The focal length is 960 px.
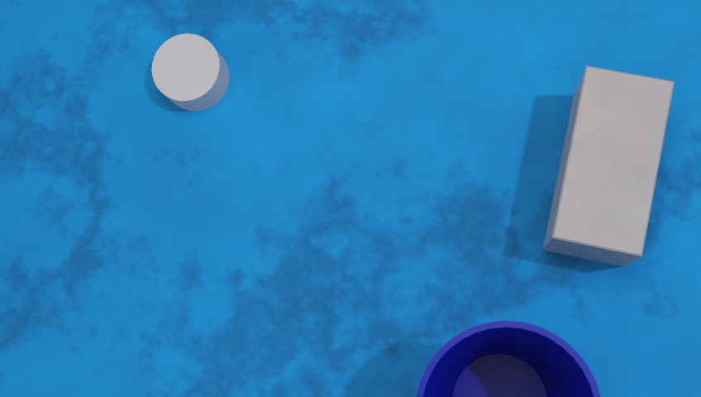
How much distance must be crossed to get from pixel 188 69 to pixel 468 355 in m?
0.235

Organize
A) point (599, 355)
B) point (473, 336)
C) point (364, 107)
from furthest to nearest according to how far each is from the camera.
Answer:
point (364, 107), point (599, 355), point (473, 336)

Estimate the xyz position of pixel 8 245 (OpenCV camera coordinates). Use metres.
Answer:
(-0.212, 0.029, 0.597)

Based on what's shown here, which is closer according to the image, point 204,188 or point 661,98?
point 661,98

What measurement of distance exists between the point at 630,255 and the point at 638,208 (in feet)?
0.081

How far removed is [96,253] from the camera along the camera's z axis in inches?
23.19

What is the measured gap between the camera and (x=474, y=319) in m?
0.556

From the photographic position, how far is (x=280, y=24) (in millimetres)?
598

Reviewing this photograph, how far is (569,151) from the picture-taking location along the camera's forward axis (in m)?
0.504

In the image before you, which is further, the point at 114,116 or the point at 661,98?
the point at 114,116

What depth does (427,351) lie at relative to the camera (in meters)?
0.556

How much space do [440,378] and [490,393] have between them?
78 millimetres

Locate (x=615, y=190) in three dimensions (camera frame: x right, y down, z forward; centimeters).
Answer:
(13.7, -0.4, 49.8)

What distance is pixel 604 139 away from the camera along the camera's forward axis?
50.2 centimetres

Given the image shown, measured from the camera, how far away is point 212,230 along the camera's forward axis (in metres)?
0.583

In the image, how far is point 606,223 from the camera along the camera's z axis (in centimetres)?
49.6

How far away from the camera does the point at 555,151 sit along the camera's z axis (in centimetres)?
56.6

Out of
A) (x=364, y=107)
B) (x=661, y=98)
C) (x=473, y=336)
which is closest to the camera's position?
(x=473, y=336)

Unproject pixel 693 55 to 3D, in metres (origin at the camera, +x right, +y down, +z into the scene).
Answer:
(0.202, -0.084, 0.565)

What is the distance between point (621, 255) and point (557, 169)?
77mm

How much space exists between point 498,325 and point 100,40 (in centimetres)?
32.5

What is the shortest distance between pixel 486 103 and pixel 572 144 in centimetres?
8.4
